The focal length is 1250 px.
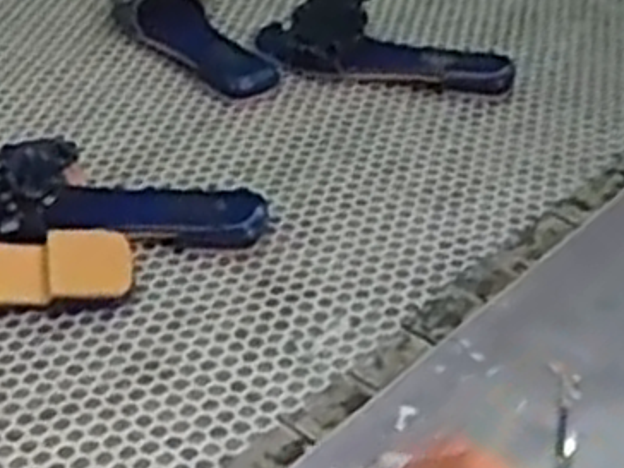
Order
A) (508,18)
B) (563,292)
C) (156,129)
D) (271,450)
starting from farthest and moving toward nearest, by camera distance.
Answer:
(508,18), (156,129), (563,292), (271,450)

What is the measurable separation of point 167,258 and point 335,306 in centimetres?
14.0

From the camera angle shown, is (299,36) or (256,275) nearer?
(256,275)

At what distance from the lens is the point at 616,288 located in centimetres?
90.0

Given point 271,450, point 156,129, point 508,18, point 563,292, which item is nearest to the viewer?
point 271,450

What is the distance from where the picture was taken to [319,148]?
44.10 inches

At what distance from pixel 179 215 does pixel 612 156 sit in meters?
0.388

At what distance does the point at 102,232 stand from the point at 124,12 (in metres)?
0.413

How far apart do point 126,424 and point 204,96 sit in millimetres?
437

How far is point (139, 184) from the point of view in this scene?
1.078 meters

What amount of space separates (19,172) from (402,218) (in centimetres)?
31.0

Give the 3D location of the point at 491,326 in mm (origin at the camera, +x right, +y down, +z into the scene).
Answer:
(120, 62, 850)

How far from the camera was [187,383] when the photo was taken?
854mm

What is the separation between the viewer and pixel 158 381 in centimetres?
85.6

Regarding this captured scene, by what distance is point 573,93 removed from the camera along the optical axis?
1187 millimetres

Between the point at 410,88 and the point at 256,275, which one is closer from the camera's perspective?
the point at 256,275

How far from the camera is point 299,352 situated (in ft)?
2.908

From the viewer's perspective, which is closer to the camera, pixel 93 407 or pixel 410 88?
pixel 93 407

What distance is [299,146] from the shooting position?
3.681ft

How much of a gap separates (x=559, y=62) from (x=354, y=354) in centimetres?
48.1

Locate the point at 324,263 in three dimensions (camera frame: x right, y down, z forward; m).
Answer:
(0.010, 0.022, 0.974)

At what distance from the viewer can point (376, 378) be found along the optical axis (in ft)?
2.863

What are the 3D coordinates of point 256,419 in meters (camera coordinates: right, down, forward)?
(-0.037, 0.122, 0.830)
